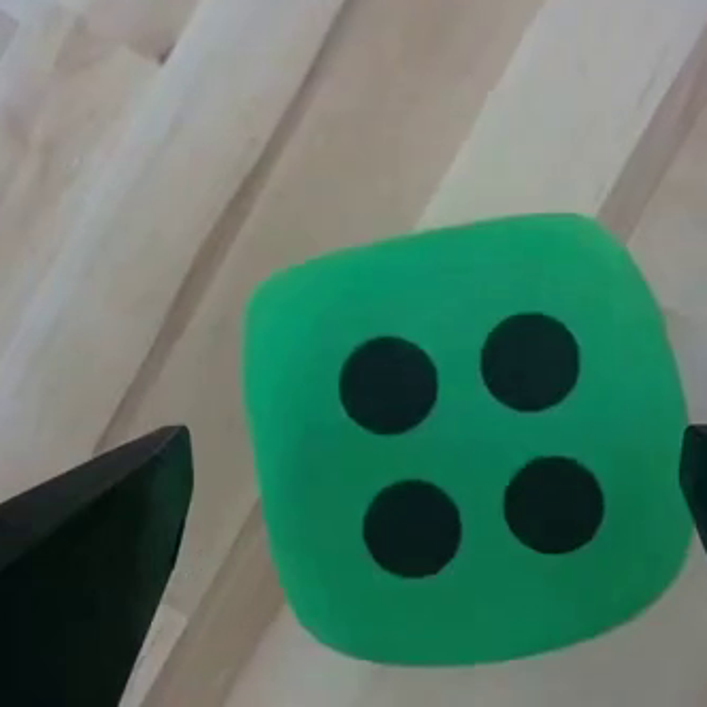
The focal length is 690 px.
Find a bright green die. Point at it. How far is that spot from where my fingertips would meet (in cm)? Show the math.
Where the fingertips would meet: at (442, 449), depth ≈ 11.0 cm
Bright green die: at (461, 431), depth ≈ 12.0 cm
Forward = object depth − fingertip depth = 12.0 − 11.0 = 1.0 cm
Right of the fingertips ≈ 0.4 cm
Down from the fingertips ≈ -0.1 cm
Distance = √(forward² + right² + down²) = √(1.0² + 0.4² + (-0.1)²) = 1.1 cm
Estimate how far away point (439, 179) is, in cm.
20.0
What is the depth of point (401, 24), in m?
0.200
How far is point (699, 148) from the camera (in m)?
0.198
